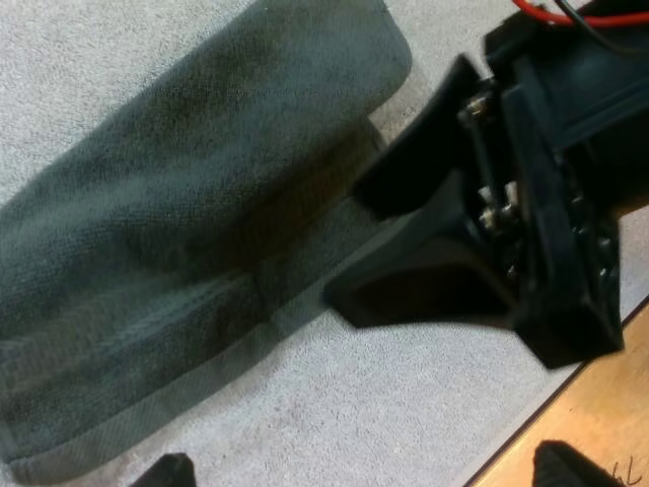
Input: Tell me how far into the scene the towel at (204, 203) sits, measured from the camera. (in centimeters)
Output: Estimated at 30.2 centimeters.
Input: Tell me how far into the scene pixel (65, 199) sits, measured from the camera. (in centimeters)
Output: Estimated at 27.8 centimeters.
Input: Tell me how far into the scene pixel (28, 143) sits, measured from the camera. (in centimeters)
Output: Estimated at 29.5 centimeters.
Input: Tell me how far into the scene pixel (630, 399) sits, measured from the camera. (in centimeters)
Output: Estimated at 43.2 centimeters.
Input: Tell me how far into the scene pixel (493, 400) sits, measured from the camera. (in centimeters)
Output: Estimated at 38.1 centimeters.
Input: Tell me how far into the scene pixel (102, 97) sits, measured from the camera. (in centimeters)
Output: Estimated at 31.7 centimeters.
